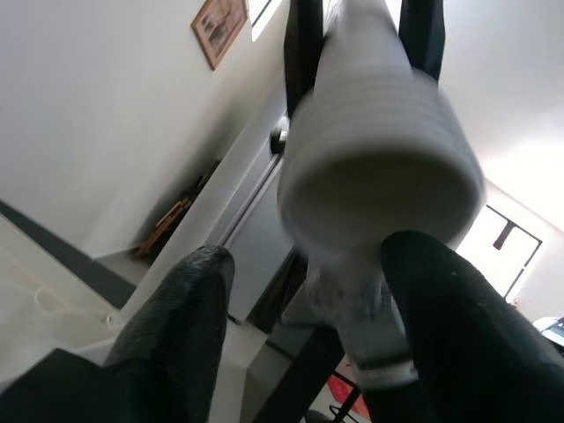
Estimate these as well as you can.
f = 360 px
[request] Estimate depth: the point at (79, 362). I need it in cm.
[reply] 6.1 centimeters
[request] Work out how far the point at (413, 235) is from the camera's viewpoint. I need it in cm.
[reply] 8.3 centimeters
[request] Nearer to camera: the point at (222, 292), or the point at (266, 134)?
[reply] the point at (222, 292)
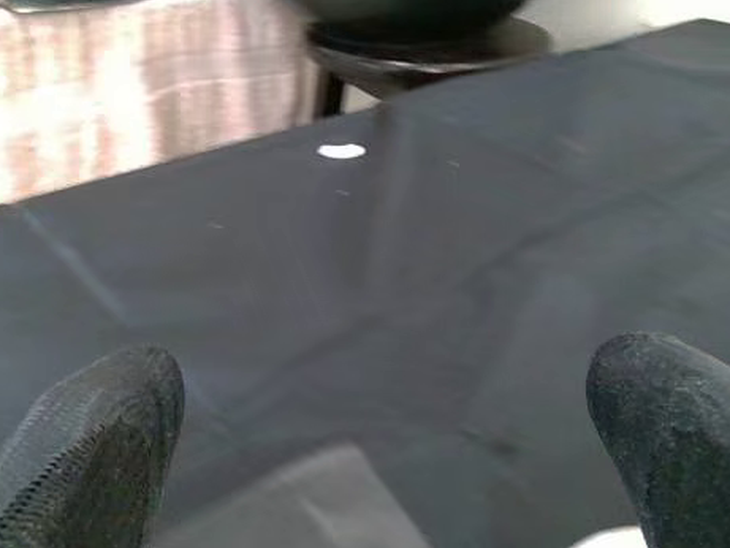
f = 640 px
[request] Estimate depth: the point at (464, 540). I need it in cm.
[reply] 15.0 centimeters
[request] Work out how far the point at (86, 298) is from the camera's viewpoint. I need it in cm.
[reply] 22.2 centimeters
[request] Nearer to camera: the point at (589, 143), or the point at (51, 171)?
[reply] the point at (589, 143)
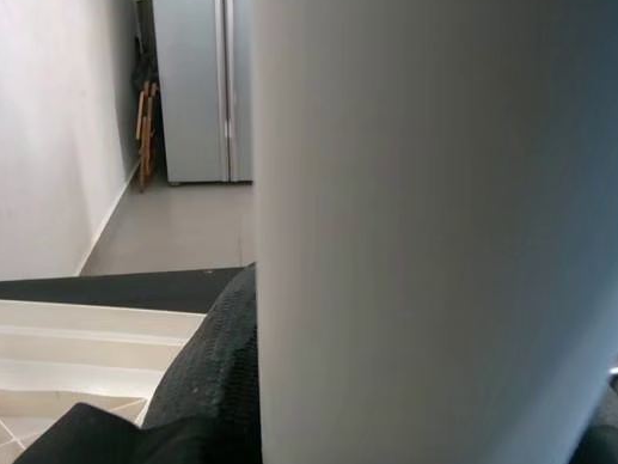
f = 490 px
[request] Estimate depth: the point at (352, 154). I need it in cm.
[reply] 4.8 centimeters
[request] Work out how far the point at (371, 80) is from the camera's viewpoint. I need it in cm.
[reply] 4.5 centimeters
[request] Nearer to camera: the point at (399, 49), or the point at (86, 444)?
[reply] the point at (399, 49)
